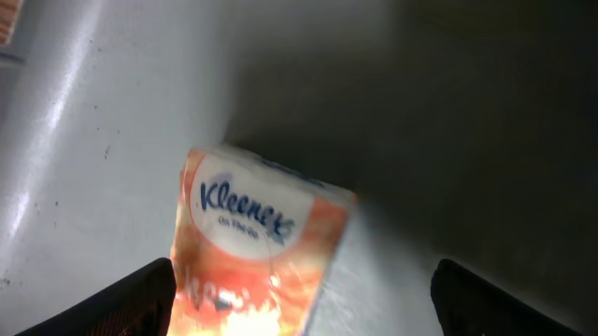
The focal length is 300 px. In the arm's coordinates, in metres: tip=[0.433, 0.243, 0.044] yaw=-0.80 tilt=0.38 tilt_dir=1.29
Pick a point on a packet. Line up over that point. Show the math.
Packet: at (263, 216)
Where the gripper would land: (298, 275)
Gap right in the image: about -0.007 m
Gap up in the image: about 0.023 m
Image right, in the arm's axes = (cos(yaw), sin(yaw)) = (cos(-0.80), sin(-0.80)) = (0.697, -0.717)
Image up, in the arm's axes = (-sin(yaw), cos(yaw)) = (0.717, 0.697)
Move = gap right * image right + gap up * image up = -0.007 * (0.697, -0.717) + 0.023 * (0.717, 0.697) = (0.012, 0.021) m
Goal = tip + move = (0.433, 0.243) + (0.012, 0.021) = (0.445, 0.264) m
Distance to move = sqrt(0.012^2 + 0.021^2) = 0.024 m
Already lined up (within 0.02 m)? 0.024 >= 0.02, so no
